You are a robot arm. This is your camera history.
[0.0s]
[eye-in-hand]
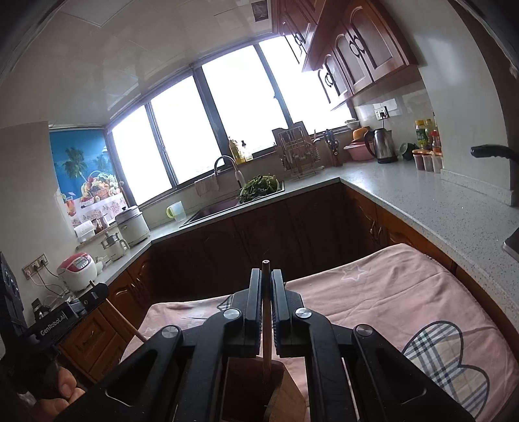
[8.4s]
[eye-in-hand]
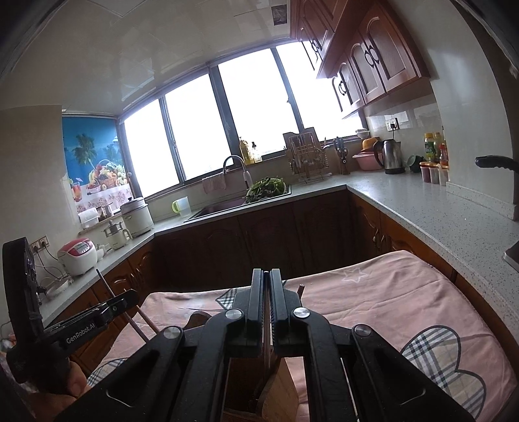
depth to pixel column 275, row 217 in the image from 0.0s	124.1 centimeters.
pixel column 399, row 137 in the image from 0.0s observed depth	104.6 centimeters.
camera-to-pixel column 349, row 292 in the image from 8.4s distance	38.1 centimeters.
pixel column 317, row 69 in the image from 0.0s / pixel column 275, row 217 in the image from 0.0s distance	133.7 centimeters.
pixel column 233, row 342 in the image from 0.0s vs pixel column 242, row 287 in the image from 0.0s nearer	Pixel column 233, row 342 in the image from 0.0s.
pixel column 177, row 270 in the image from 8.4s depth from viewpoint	147.2 centimeters.
